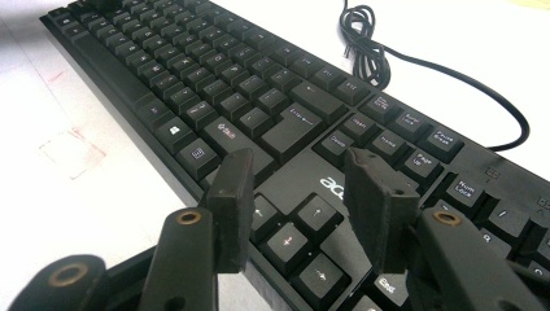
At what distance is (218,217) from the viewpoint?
0.239 feet

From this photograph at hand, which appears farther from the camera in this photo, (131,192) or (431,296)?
(131,192)

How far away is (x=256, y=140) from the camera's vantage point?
159mm

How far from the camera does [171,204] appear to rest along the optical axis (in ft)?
0.510

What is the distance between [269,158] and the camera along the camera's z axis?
14.7 cm

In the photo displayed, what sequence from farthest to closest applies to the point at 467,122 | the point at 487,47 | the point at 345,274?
the point at 487,47
the point at 467,122
the point at 345,274

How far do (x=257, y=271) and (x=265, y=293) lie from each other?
0.011 m

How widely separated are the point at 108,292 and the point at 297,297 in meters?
0.074

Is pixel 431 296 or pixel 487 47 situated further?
pixel 487 47

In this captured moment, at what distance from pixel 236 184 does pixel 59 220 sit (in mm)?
131

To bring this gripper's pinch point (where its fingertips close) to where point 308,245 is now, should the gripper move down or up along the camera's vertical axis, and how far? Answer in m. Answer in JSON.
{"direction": "down", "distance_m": 0.032}

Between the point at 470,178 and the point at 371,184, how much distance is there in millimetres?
92

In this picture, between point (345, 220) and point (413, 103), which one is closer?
point (345, 220)

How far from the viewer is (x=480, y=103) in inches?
7.77

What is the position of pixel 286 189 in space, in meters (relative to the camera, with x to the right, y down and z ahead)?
(0.006, 0.017, 0.139)

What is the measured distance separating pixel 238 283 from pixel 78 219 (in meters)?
0.095

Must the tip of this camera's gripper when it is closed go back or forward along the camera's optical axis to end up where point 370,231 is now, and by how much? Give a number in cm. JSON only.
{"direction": "back", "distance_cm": 3.3}

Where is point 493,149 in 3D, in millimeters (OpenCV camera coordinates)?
(125, -3, 159)

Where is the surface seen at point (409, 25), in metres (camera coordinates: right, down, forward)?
(0.127, -0.123, 0.264)

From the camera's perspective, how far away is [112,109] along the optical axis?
0.200 meters

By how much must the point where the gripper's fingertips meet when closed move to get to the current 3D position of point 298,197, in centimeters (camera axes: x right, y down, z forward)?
(0.3, 1.4, 2.4)

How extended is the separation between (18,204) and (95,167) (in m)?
0.042

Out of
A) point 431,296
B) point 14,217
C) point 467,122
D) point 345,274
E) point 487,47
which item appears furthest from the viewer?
point 487,47

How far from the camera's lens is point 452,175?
13.9cm

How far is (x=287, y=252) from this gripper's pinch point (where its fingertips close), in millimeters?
35

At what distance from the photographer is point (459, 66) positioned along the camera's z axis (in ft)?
0.735

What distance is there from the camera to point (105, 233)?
14.5 cm
